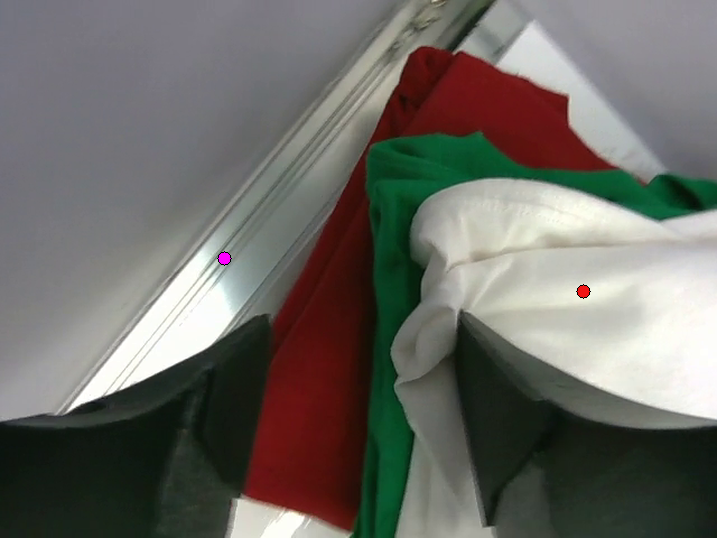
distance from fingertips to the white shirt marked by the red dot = 72 millimeters
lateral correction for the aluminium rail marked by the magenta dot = Left
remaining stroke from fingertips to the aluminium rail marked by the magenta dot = 49 millimeters
